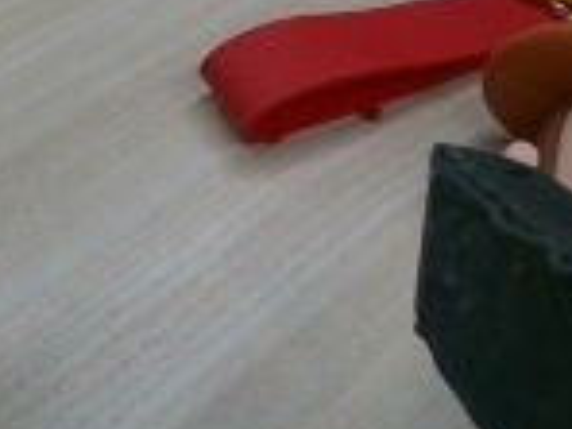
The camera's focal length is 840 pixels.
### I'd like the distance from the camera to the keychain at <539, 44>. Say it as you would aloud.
Fourteen centimetres

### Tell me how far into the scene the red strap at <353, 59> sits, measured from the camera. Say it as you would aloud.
Fifteen centimetres

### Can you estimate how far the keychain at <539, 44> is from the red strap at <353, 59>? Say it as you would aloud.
Three centimetres

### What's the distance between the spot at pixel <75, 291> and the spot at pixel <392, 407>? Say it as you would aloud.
Five centimetres

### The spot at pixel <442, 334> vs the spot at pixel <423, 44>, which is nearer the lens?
The spot at pixel <442, 334>

